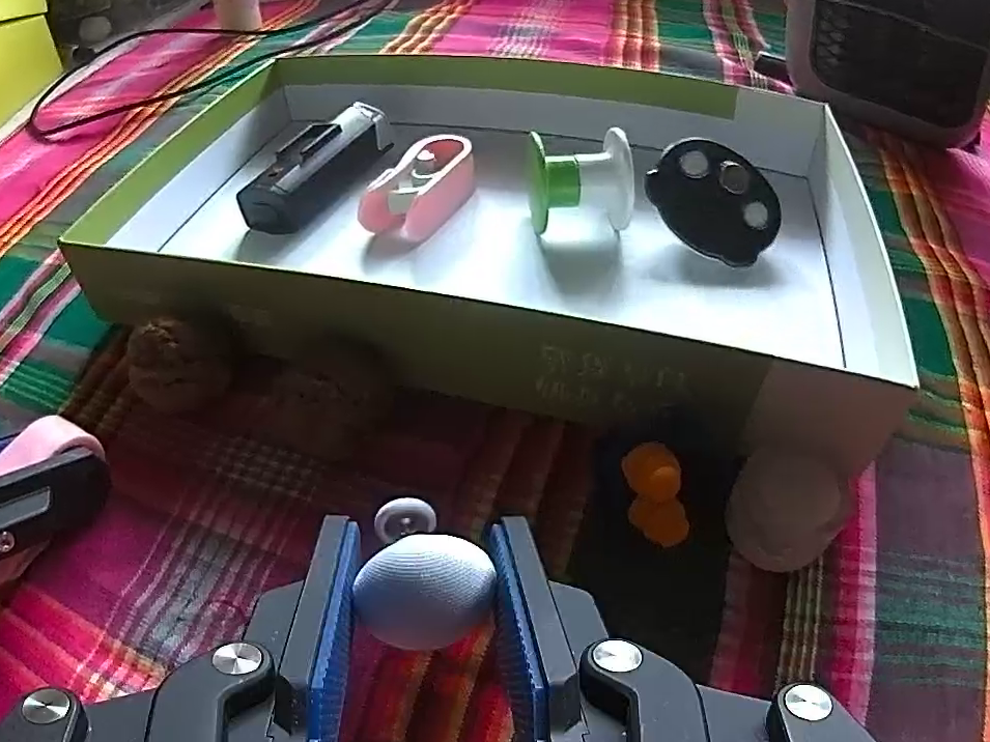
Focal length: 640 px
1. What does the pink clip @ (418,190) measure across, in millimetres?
26 millimetres
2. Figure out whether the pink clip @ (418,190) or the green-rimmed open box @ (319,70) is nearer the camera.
the pink clip
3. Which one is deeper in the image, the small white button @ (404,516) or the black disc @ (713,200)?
the black disc
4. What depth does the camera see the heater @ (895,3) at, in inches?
7.7 inches
